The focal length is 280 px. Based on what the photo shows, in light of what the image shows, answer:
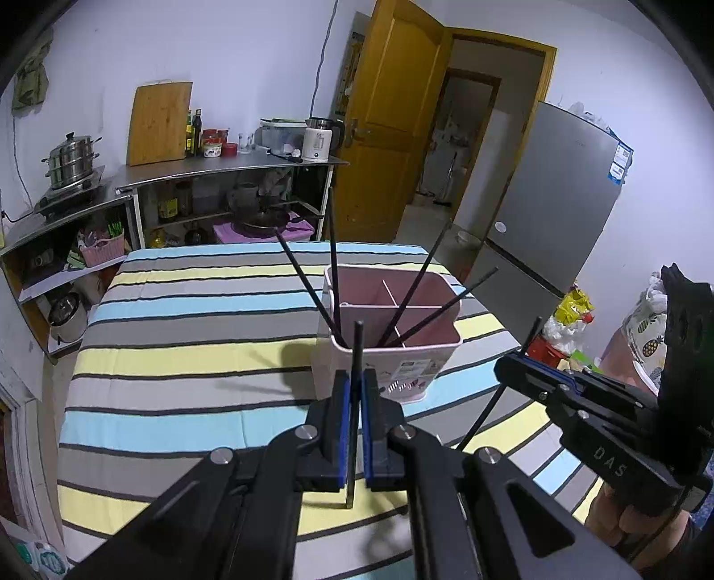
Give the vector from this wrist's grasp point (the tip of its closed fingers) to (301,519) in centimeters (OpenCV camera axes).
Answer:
(-4.9, 16.9, 7.2)

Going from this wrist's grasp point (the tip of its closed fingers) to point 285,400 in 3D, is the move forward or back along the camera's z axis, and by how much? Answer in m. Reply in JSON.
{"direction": "forward", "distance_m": 0.171}

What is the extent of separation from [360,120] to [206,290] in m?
1.450

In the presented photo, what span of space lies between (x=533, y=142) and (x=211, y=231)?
1712 mm

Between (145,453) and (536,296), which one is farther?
(536,296)

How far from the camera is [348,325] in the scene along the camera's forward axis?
279mm

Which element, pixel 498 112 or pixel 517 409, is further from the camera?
pixel 498 112

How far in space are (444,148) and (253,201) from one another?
125.13 inches

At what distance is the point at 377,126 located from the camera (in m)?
1.448

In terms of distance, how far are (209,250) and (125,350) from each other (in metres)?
0.304

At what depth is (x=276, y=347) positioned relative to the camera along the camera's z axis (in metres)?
0.359

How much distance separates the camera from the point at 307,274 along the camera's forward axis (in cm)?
51.0

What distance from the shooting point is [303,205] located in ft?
5.266

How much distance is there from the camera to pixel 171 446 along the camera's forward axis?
217mm

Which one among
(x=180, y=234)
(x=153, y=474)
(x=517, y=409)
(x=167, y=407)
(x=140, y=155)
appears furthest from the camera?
(x=180, y=234)

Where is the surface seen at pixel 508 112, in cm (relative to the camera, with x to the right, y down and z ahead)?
(161.9, -202.8, 198.9)

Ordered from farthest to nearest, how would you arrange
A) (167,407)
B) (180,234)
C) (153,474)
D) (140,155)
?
(180,234) > (140,155) > (167,407) > (153,474)

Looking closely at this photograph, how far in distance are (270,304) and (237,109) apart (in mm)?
1410

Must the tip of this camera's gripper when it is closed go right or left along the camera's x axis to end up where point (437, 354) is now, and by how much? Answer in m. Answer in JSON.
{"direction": "right", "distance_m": 0.089}

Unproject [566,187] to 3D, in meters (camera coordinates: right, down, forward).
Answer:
(0.898, -0.502, 0.810)

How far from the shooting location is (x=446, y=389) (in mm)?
361

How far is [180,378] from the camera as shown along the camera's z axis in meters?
0.282

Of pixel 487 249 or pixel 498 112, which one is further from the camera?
pixel 498 112

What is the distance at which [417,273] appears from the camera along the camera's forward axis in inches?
12.72

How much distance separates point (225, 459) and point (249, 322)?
33.5 centimetres

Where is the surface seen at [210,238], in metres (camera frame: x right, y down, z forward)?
(-0.830, -0.397, 1.412)

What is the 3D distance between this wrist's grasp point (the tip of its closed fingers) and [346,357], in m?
0.118
